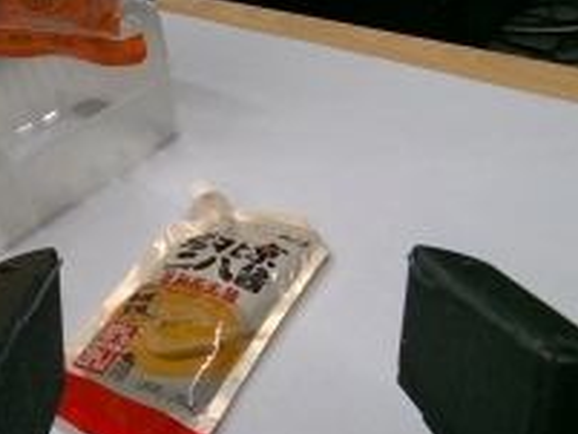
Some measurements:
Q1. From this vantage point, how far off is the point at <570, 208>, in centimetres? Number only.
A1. 34.7

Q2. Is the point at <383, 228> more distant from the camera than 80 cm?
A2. No

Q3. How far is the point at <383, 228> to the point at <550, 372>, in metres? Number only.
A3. 0.283

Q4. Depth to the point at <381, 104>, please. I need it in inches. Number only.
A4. 17.8

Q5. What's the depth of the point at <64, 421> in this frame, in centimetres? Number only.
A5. 27.1

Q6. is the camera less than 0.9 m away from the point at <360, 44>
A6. Yes

